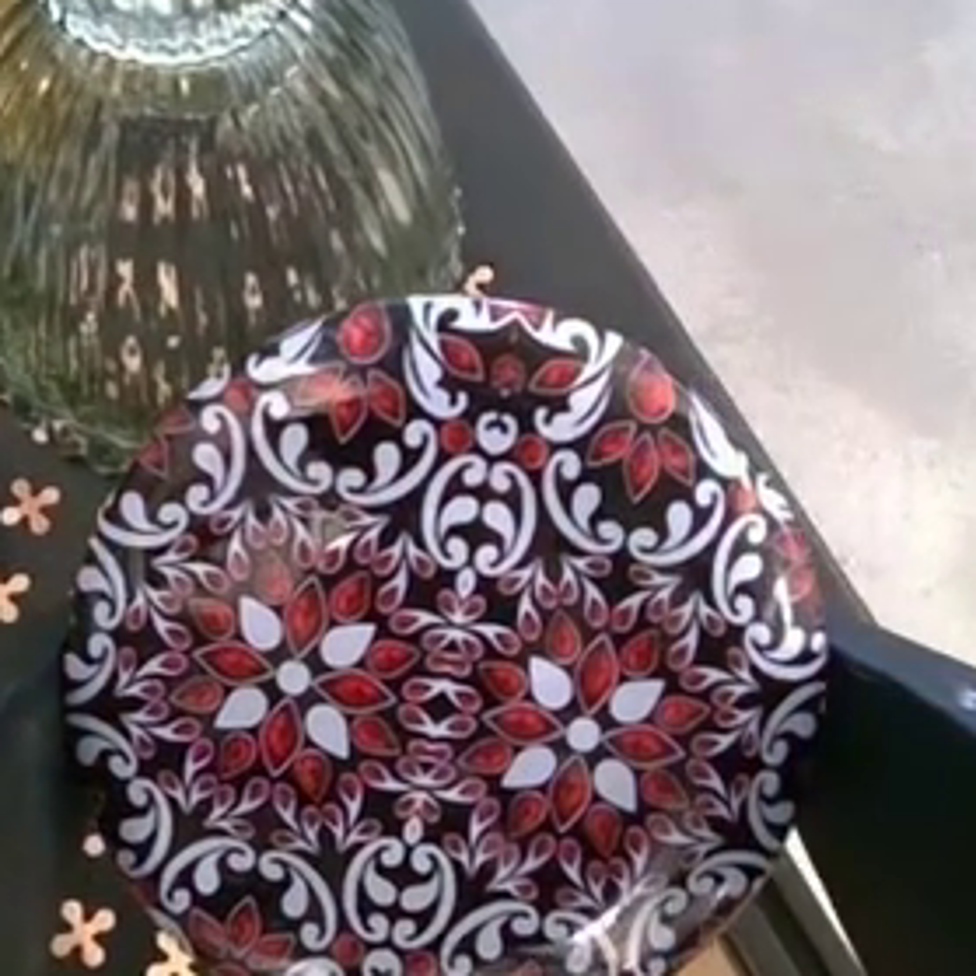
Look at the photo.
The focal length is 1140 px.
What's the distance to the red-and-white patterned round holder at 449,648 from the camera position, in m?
0.091 m
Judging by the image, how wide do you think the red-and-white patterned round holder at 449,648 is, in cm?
5.9 cm
